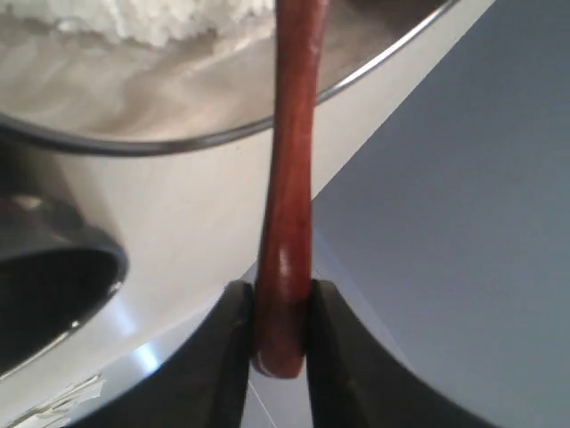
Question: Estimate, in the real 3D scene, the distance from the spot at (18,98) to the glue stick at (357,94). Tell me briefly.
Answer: This photo doesn't show any glue stick.

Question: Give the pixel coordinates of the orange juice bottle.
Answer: This image doesn't seem to have an orange juice bottle in it.

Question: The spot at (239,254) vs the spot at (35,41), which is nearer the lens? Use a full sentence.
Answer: Between the spot at (239,254) and the spot at (35,41), the one more in the foreground is the spot at (35,41).

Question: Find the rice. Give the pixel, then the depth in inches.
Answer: (152,21), 6.1 inches

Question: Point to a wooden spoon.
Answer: (291,170)

